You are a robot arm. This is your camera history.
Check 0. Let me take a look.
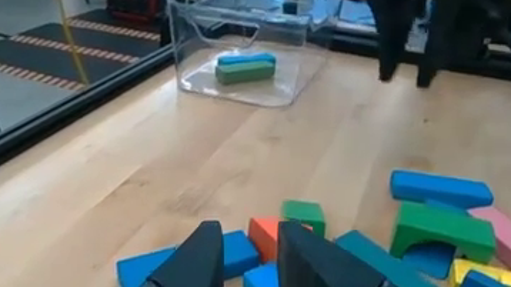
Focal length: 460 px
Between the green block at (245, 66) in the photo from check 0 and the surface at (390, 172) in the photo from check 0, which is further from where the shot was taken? the green block at (245, 66) in the photo from check 0
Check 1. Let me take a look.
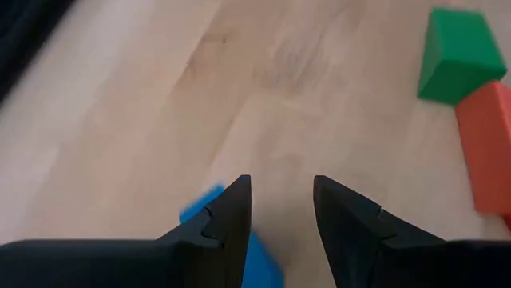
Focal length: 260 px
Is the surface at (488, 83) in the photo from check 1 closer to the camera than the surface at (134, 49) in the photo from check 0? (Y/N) Y
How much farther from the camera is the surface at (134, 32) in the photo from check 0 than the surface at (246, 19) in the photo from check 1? 330.4 cm
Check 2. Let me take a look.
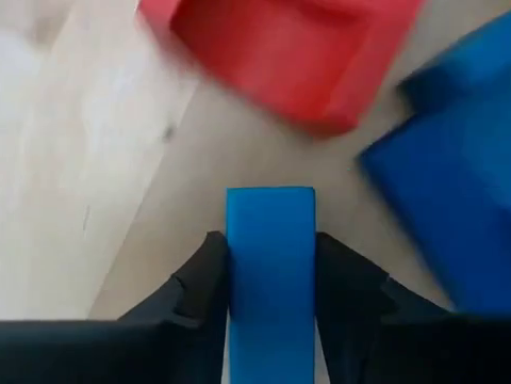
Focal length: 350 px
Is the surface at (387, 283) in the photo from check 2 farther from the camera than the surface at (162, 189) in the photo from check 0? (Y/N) N
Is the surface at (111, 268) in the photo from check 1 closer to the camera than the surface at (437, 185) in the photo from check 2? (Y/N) Y
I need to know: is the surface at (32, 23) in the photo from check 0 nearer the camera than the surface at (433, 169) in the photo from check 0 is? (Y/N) N
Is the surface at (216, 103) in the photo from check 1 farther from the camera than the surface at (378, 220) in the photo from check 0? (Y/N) N
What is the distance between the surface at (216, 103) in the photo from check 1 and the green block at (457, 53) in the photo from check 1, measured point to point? 13.2 cm
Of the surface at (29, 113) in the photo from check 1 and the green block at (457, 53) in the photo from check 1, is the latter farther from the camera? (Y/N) N
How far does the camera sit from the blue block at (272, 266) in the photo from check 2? 9.5 cm
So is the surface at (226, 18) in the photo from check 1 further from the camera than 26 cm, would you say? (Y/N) N
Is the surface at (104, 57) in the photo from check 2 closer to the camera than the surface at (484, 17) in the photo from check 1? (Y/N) Y
